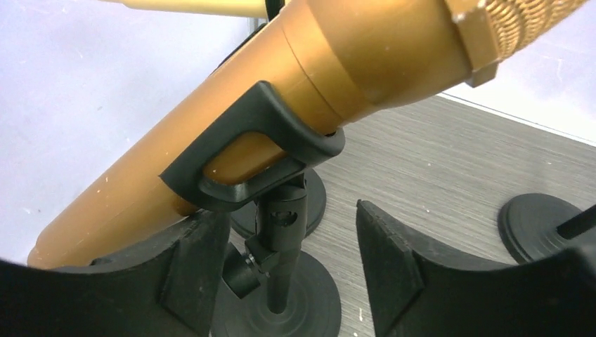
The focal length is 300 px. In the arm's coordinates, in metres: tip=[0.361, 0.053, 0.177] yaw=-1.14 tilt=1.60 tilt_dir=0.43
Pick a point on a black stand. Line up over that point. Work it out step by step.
Black stand: at (545, 225)
Where the gripper would land: (277, 309)
Error right in the picture ≈ 0.282 m
Error up in the picture ≈ 0.084 m
Picture right, in the arm's axes = (cos(yaw), sin(yaw)) = (cos(-1.14), sin(-1.14)) = (0.418, -0.909)
Picture up, in the arm's axes = (-sin(yaw), cos(yaw)) = (0.909, 0.418)
Move = error right × picture right + error up × picture up = 0.282 × (0.418, -0.909) + 0.084 × (0.909, 0.418) = (0.194, -0.221) m
Goal = tip + move = (0.361, 0.053) + (0.194, -0.221) = (0.555, -0.168) m
Length of the move = √(0.194² + (-0.221)²) = 0.294 m
Lined up before the move (within 0.02 m)? 0.294 ≥ 0.02, so no
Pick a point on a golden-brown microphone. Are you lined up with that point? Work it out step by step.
Golden-brown microphone: at (354, 57)
Where the gripper would land: (277, 309)
Error right in the picture ≈ 0.007 m
Error up in the picture ≈ -0.022 m, after correcting for the viewing angle (in raw pixels, the point is above the landing spot)
Picture right, in the arm's axes = (cos(yaw), sin(yaw)) = (cos(-1.14), sin(-1.14)) = (0.418, -0.909)
Picture up, in the arm's axes = (-sin(yaw), cos(yaw)) = (0.909, 0.418)
Move = error right × picture right + error up × picture up = 0.007 × (0.418, -0.909) + (-0.022) × (0.909, 0.418) = (-0.017, -0.016) m
Goal = tip + move = (0.361, 0.053) + (-0.017, -0.016) = (0.344, 0.037) m
Length of the move = √((-0.017)² + (-0.016)²) = 0.023 m
Lined up (within 0.02 m)? 0.023 ≥ 0.02, so no
